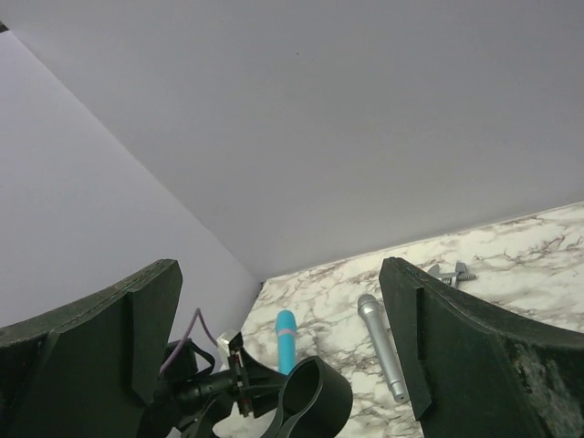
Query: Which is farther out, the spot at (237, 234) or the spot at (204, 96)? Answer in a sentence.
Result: Comparing the spot at (237, 234) with the spot at (204, 96), the object at greater depth is the spot at (237, 234).
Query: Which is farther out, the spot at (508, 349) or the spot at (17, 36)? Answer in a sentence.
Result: Comparing the spot at (508, 349) with the spot at (17, 36), the object at greater depth is the spot at (17, 36).
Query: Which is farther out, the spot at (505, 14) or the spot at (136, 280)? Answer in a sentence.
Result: Comparing the spot at (505, 14) with the spot at (136, 280), the object at greater depth is the spot at (505, 14).
